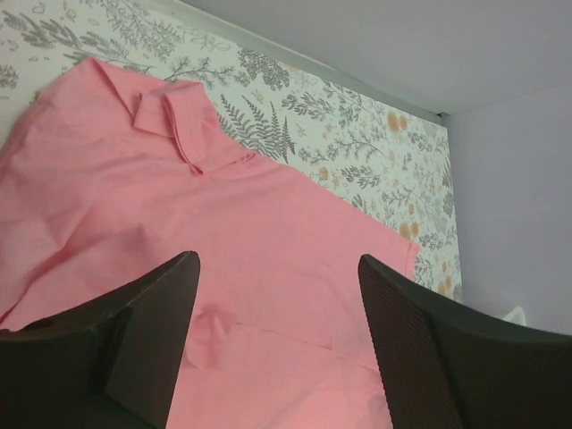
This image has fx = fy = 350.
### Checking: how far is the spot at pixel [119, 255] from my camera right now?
0.290 m

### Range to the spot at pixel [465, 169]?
0.809 m

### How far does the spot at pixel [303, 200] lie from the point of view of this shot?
0.449 m

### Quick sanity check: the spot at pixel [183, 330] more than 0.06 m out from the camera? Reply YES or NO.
YES

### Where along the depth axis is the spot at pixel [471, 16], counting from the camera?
0.430 m

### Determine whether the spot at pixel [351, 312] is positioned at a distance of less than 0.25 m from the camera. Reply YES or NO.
NO

